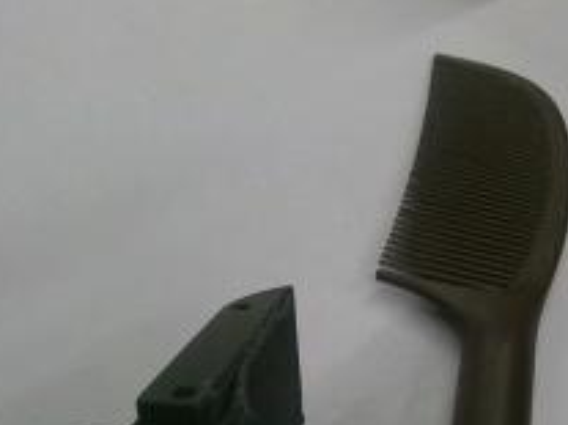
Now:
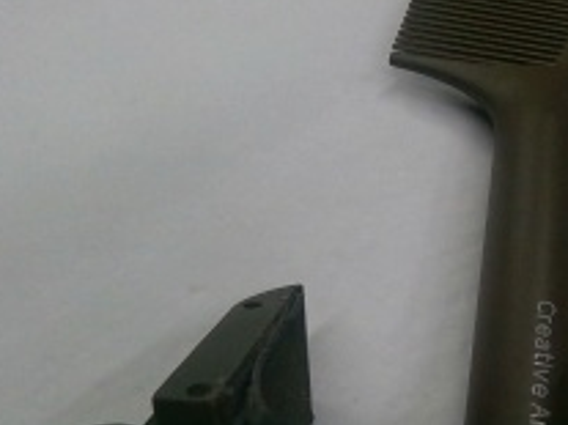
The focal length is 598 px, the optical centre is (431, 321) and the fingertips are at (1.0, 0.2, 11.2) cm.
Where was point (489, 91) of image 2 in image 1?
[459, 310]
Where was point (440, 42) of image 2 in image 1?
[419, 259]
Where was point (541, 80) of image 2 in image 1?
[502, 303]
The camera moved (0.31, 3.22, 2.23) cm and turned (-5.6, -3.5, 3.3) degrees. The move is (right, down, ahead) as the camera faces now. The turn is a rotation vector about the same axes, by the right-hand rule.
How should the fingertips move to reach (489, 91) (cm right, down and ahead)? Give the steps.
Same point in image 1: (459, 310)
Lens distortion: small
With the camera's turn undone = (459, 310) rotated by (5.6, 3.5, -3.3) degrees = (494, 248)
Shift in y = 248 - 91 = 157 px
Pixels from centre = 248 - 321 = -73 px
Depth = (focal length * move down - pixels from centre * move ahead) / shift = (598 * 3.22 - (-73) * 2.23) / 157 = (1925.56 - (-162.79)) / 157 = 2088.35 / 157 = 13.3 cm
Right of the camera = (x - centre x) * depth / focal length = (489 - 431) * 13.3 / 598 = 1.3 cm
Down from the camera = (y - centre y) * depth / focal length = (91 - 321) * 13.3 / 598 = -5.1 cm
From the fingertips = (right, down, depth) - fingertips = (1.3, -5.1, 13.3) - (1.0, 0.2, 11.2) = (0.3, -5.3, 2.1) cm
Between the fingers? no
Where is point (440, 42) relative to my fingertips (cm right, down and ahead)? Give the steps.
Same point in image 1: (419, 259)
Lens distortion: small
With the camera's turn undone = (419, 259) rotated by (5.6, 3.5, -3.3) degrees = (450, 199)
Shift in y = 199 - 42 = 157 px
Pixels from centre = 199 - 321 = -122 px
Depth = (focal length * move down - pixels from centre * move ahead) / shift = (598 * 3.22 - (-122) * 2.23) / 157 = (1925.56 - (-272.06)) / 157 = 2197.62 / 157 = 14.0 cm
Right of the camera = (x - centre x) * depth / focal length = (440 - 431) * 14.0 / 598 = 0.2 cm
Down from the camera = (y - centre y) * depth / focal length = (42 - 321) * 14.0 / 598 = -6.5 cm
From the fingertips = (right, down, depth) - fingertips = (0.2, -6.5, 14.0) - (1.0, 0.2, 11.2) = (-0.8, -6.7, 2.8) cm
Between the fingers? no
